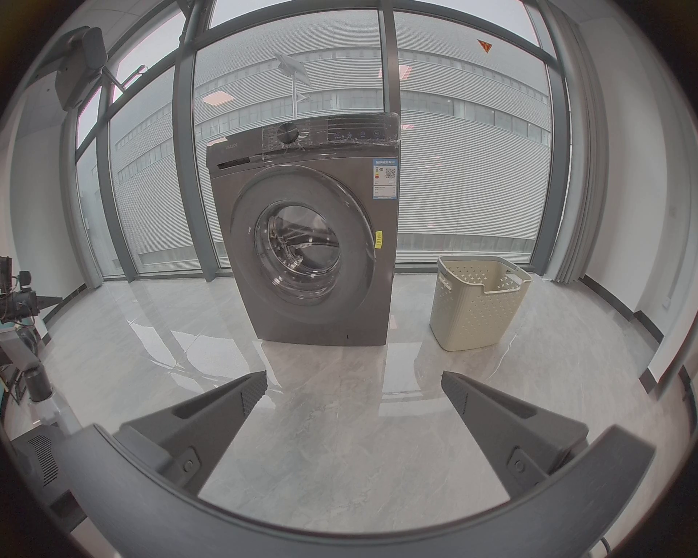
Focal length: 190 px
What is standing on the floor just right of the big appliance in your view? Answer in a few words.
A perforated basket.
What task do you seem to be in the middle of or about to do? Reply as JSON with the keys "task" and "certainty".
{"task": "possibly a laundry task, such as loading or unloading a machine", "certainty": "low"}
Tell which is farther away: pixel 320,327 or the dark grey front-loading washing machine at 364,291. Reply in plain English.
Probably pixel 320,327.
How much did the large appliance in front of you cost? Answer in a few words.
Can't tell from the photo.
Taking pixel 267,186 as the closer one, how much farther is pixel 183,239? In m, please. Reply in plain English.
Estimated 0.866 m.
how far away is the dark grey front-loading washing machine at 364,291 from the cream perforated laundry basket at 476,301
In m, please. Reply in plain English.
roughly 0.407 m
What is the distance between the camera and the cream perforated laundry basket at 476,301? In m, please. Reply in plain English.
Its depth is about 0.591 m.
